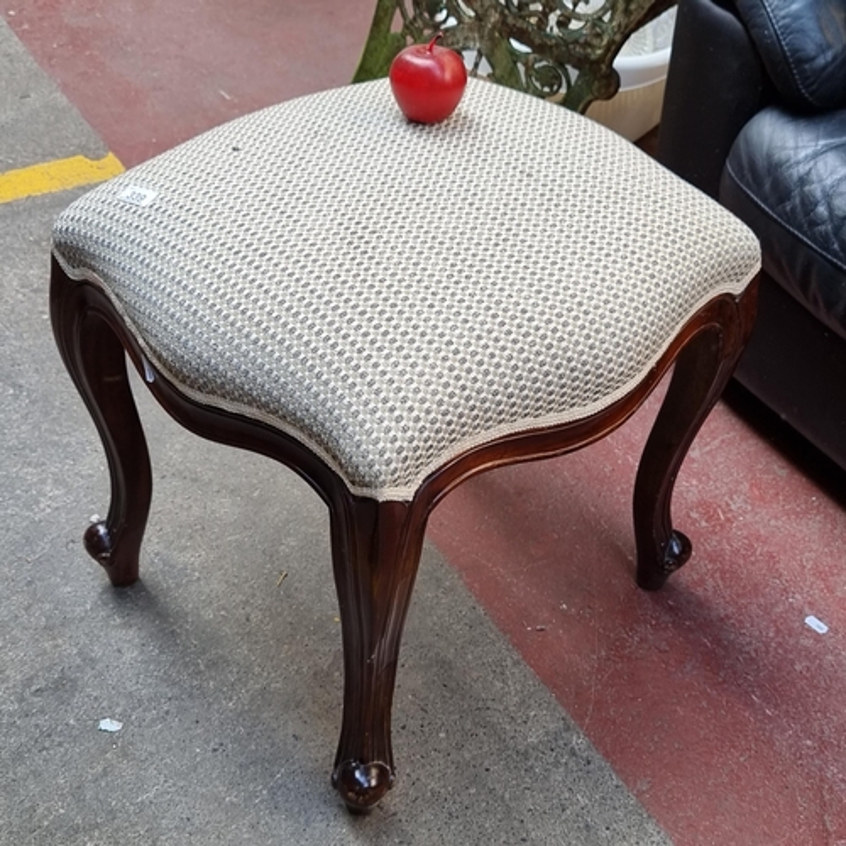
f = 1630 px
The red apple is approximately 0.07 metres in width.
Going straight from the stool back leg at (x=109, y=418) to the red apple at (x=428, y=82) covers 0.47 metres.
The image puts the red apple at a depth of 1.55 metres.
